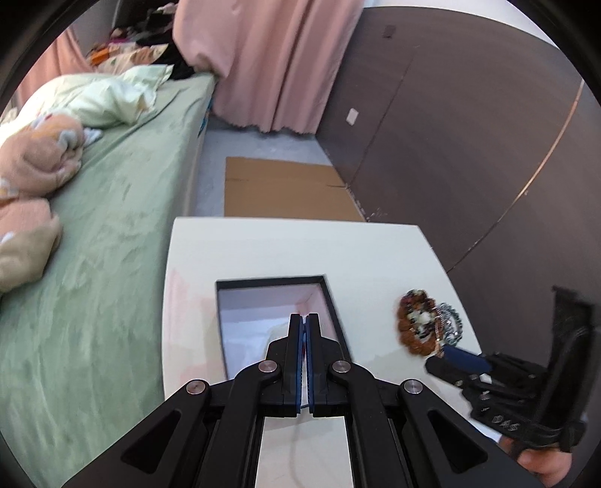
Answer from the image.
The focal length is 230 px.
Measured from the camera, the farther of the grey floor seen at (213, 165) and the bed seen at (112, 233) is the grey floor.
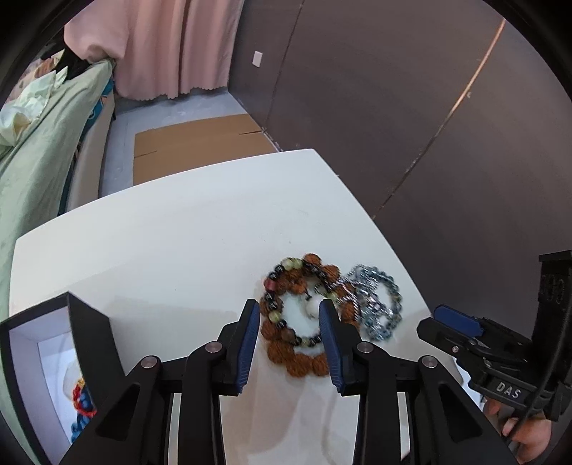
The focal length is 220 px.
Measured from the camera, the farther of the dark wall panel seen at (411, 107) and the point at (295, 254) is the dark wall panel seen at (411, 107).
